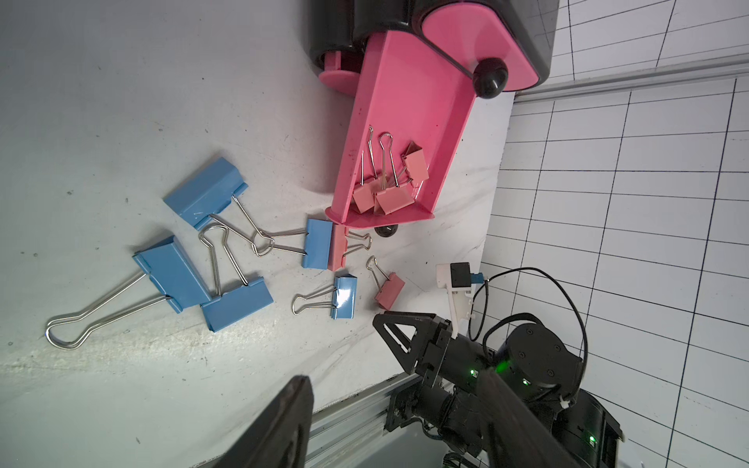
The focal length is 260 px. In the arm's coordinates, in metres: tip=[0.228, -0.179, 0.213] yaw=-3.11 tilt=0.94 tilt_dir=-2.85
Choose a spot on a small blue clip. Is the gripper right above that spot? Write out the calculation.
Small blue clip: pixel (201, 199)
Where the gripper would land: (197, 267)
Offset right in the image ~ 0.011 m
Offset up in the image ~ 0.048 m
Image right, in the arm's axes = (cos(yaw), sin(yaw)) = (cos(-3.11), sin(-3.11)) = (-1.000, -0.032)
Image up, in the arm's axes = (-sin(yaw), cos(yaw)) = (0.032, -1.000)
Move = offset right * image right + offset up * image up = 0.011 * (-1.000, -0.032) + 0.048 * (0.032, -1.000) = (-0.009, -0.048) m
Goal = tip + move = (0.228, -0.179) + (-0.009, -0.048) = (0.219, -0.227) m
Length of the move = sqrt((-0.009)**2 + (-0.048)**2) = 0.049 m
Lined up (within 0.02 m)? 0.049 >= 0.02, so no
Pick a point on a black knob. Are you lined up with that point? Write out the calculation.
Black knob: pixel (490, 73)
Where the gripper would land: (197, 267)
Offset right in the image ~ 0.191 m
Offset up in the image ~ 0.140 m
Image right, in the arm's axes = (cos(yaw), sin(yaw)) = (cos(-3.11), sin(-3.11)) = (-1.000, -0.032)
Image up, in the arm's axes = (-sin(yaw), cos(yaw)) = (0.032, -1.000)
Move = offset right * image right + offset up * image up = 0.191 * (-1.000, -0.032) + 0.140 * (0.032, -1.000) = (-0.187, -0.146) m
Goal = tip + move = (0.228, -0.179) + (-0.187, -0.146) = (0.041, -0.325) m
Length of the move = sqrt((-0.187)**2 + (-0.146)**2) = 0.237 m
Lined up (within 0.02 m)? 0.237 >= 0.02, so no
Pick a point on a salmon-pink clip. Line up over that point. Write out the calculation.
Salmon-pink clip: pixel (391, 288)
Where the gripper would land: (197, 267)
Offset right in the image ~ 0.253 m
Offset up in the image ~ -0.113 m
Image right, in the arm's axes = (cos(yaw), sin(yaw)) = (cos(-3.11), sin(-3.11)) = (-1.000, -0.032)
Image up, in the arm's axes = (-sin(yaw), cos(yaw)) = (0.032, -1.000)
Move = offset right * image right + offset up * image up = 0.253 * (-1.000, -0.032) + (-0.113) * (0.032, -1.000) = (-0.257, 0.105) m
Goal = tip + move = (0.228, -0.179) + (-0.257, 0.105) = (-0.029, -0.074) m
Length of the move = sqrt((-0.257)**2 + 0.105**2) = 0.278 m
Lined up already (within 0.02 m)? 0.278 >= 0.02, so no
